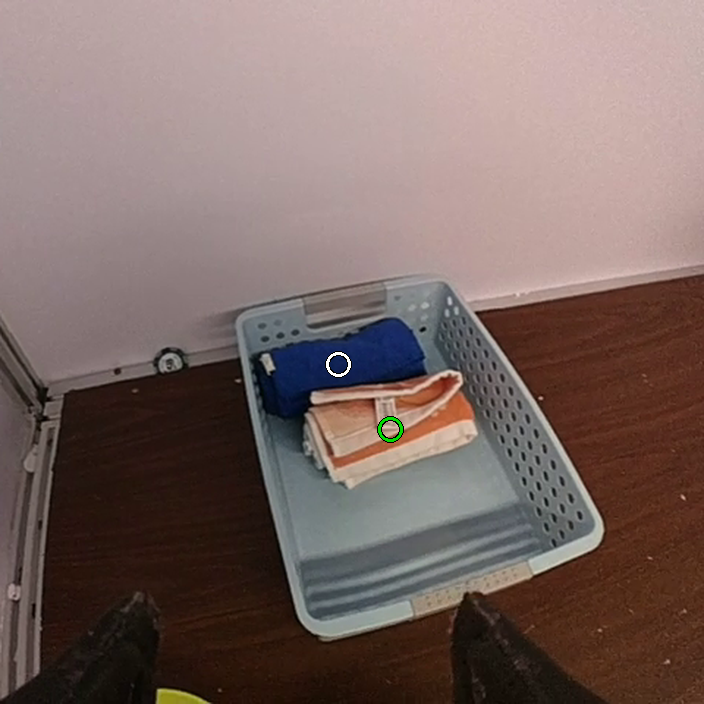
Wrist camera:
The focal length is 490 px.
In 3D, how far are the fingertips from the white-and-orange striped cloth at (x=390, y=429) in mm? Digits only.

293

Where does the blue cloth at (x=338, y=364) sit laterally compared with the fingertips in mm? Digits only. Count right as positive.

31

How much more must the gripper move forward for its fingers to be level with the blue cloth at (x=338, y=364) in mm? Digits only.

330

